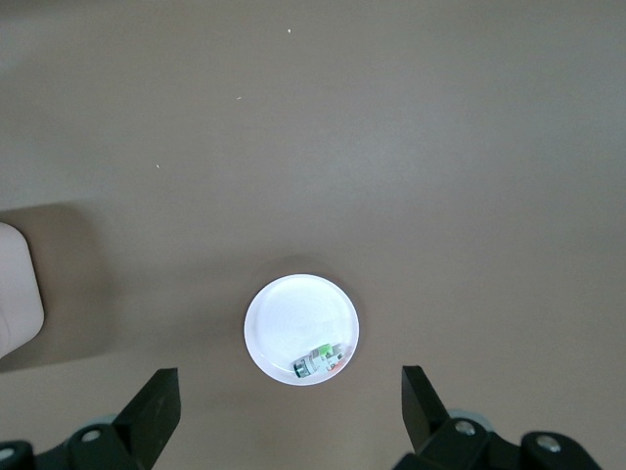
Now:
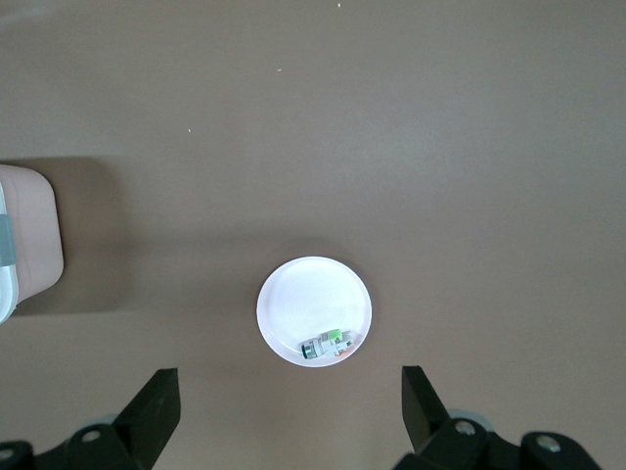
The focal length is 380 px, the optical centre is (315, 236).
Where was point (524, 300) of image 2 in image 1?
[505, 291]
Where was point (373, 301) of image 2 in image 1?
[358, 311]
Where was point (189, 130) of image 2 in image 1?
[157, 166]
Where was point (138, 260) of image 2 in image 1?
[120, 300]
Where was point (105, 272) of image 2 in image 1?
[87, 317]
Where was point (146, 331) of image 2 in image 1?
[135, 371]
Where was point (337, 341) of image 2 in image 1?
[328, 355]
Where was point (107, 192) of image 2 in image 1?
[81, 236]
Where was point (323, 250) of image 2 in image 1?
[303, 267]
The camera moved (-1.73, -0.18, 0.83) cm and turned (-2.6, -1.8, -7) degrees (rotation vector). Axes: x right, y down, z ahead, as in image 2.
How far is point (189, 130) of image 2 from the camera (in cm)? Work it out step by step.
In image 1: (157, 166)
Lens distortion: small
With the camera's turn undone = (157, 166) rotated by (2.6, 1.8, 7) degrees = (180, 131)
Parallax in x = 180 - 189 = -9 px, too small to triangulate
Depth ≈ 59.1 cm
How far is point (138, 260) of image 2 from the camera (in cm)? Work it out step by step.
In image 1: (120, 300)
Lens distortion: small
With the camera's turn undone = (120, 300) rotated by (2.6, 1.8, 7) degrees = (131, 259)
Parallax in x = 131 - 138 = -7 px, too small to triangulate
Depth ≈ 62.3 cm
